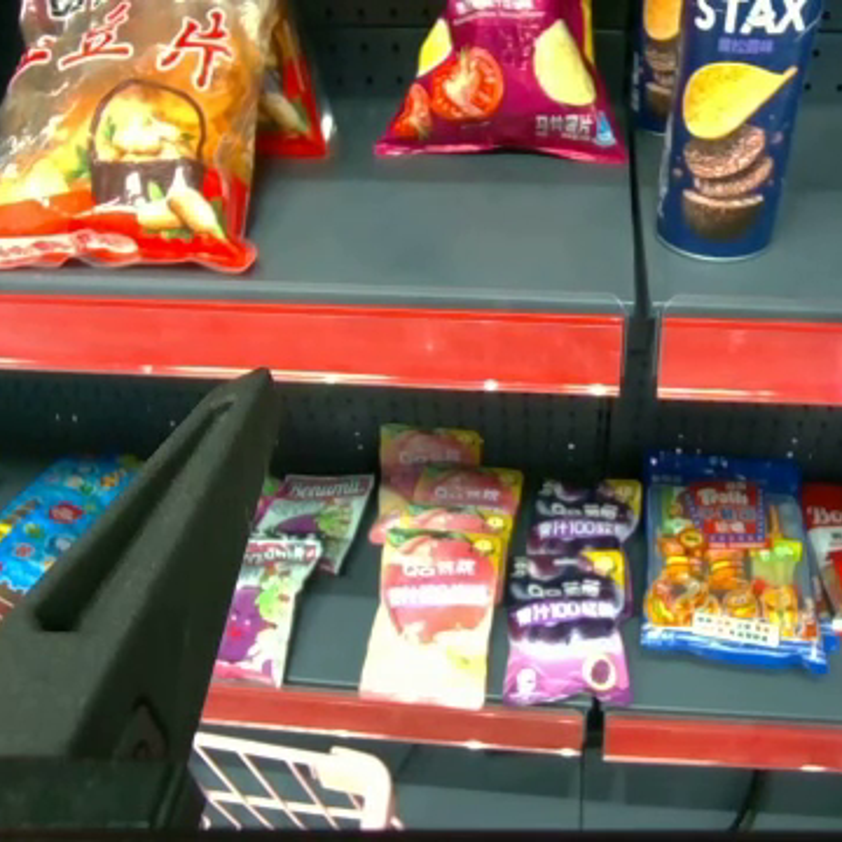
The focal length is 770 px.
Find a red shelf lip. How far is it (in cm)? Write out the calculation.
Location: (181, 337)
Opposite edges: (196, 376), (199, 299)
Span in pixels = sqrt((199 - 196)**2 + (376 - 299)**2) = 77 px
Actual span ~ 4.1 cm
Distance = focal length * actual span / span in pixels = 770 * 4.1 / 77 = 41.0 cm
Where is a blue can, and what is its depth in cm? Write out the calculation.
Location: (705, 125)
Opposite edges: (672, 116), (790, 133)
Span in pixels = sqrt((790 - 672)**2 + (133 - 116)**2) = 119 px
Actual span ~ 5.9 cm
Distance = focal length * actual span / span in pixels = 770 * 5.9 / 119 = 38.2 cm
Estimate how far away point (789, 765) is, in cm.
66.9
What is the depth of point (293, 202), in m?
0.480
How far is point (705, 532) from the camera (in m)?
0.750
